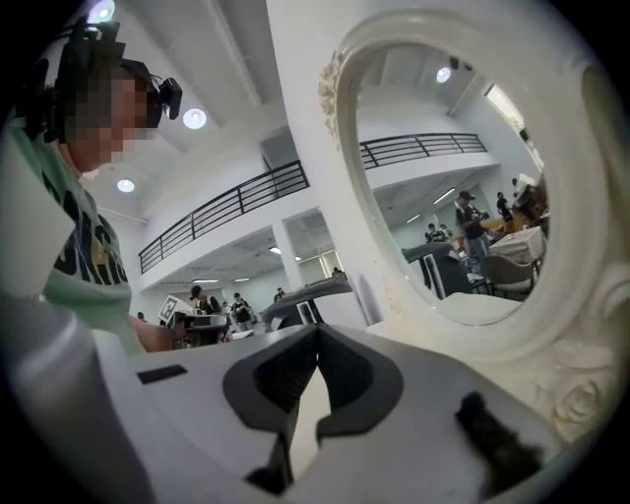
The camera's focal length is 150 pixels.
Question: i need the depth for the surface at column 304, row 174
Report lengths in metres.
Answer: Roughly 3.1 meters.

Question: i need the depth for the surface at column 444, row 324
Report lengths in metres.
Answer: Roughly 0.2 meters.

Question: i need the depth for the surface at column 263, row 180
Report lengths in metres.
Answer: Roughly 3.2 meters.

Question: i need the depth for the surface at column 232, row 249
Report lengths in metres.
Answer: Roughly 3.6 meters.

